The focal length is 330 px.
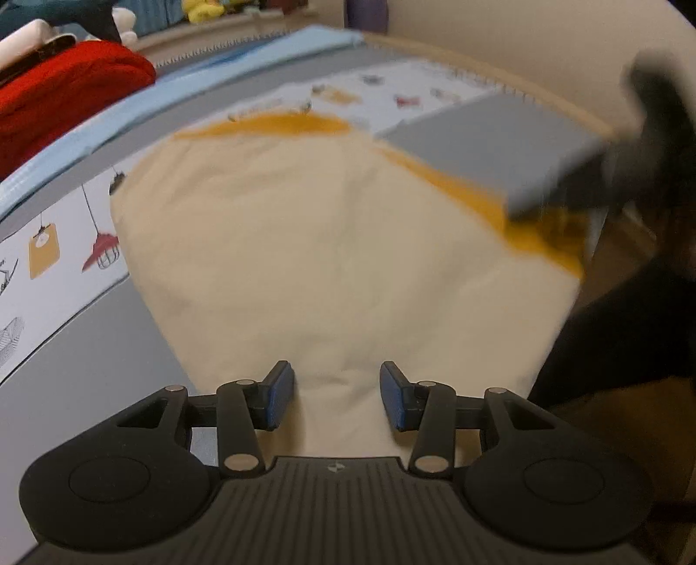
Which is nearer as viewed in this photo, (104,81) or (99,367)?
(99,367)

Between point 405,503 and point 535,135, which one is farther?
point 535,135

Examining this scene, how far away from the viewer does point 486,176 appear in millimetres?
387

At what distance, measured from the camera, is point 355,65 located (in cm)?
72.7

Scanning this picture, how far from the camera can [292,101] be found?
0.541 m

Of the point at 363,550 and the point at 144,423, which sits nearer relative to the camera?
the point at 363,550

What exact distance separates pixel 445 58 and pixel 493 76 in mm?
174

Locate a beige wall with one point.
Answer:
(543, 44)

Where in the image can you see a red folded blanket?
(65, 99)

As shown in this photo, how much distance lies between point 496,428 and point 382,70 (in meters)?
0.888

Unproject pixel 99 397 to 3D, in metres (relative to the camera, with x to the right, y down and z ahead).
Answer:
(-0.196, 0.088, 0.201)

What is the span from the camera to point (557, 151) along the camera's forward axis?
1.553 feet

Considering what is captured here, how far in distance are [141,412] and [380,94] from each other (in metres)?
0.675

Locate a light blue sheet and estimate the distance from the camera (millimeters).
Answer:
[215, 73], 672 millimeters

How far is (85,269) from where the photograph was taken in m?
0.285

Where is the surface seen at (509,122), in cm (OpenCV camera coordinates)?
(34.9, -34.5, 53.2)

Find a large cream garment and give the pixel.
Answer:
(339, 260)

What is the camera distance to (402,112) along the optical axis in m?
0.510

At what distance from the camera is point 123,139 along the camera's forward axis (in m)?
0.496

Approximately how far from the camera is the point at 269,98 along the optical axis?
1.830 ft

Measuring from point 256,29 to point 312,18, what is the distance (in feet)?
0.996
